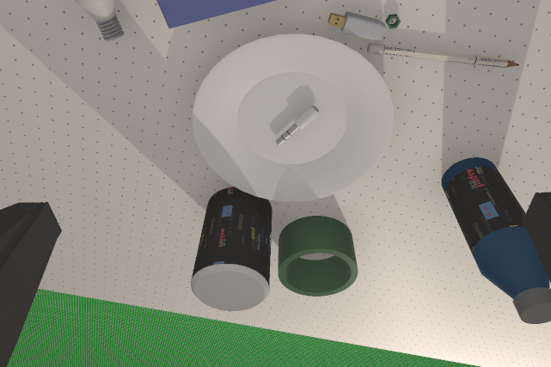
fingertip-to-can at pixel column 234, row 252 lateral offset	left 4.1 cm
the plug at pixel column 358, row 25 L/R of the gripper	right
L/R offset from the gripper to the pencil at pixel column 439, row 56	right 13.1 cm
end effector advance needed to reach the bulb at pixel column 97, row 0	23.6 cm
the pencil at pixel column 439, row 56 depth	32.8 cm
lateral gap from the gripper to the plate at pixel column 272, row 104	left 0.8 cm
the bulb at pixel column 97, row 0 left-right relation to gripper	left
